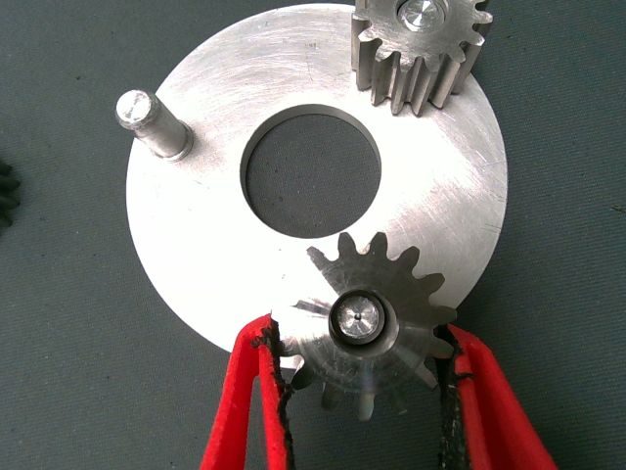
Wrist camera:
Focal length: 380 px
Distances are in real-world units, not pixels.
The point at (x=583, y=190) and the point at (x=261, y=197) are 114mm apart.
The point at (x=365, y=443) appears at a camera distance of 123mm.
Measured from the camera, the point at (x=261, y=197) is 138mm away.
Comparing the point at (x=544, y=254) with the point at (x=300, y=335), the object at greater depth is the point at (x=544, y=254).
As far as I can tell, the point at (x=583, y=190) is 133mm from the camera.
